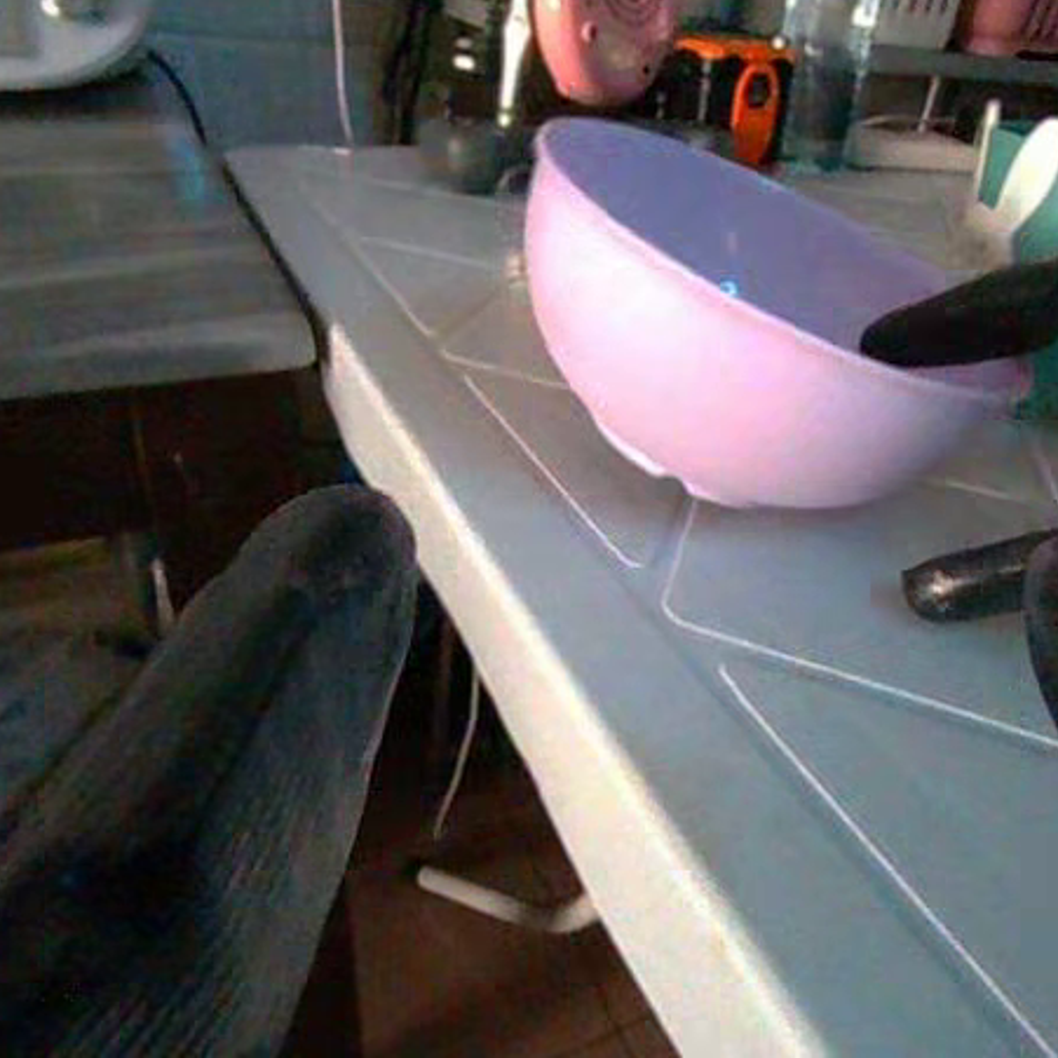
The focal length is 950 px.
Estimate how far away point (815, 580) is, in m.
0.240
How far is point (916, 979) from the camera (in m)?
0.147
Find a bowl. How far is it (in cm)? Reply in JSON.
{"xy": [719, 331], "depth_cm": 19.7}
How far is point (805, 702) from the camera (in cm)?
20.1
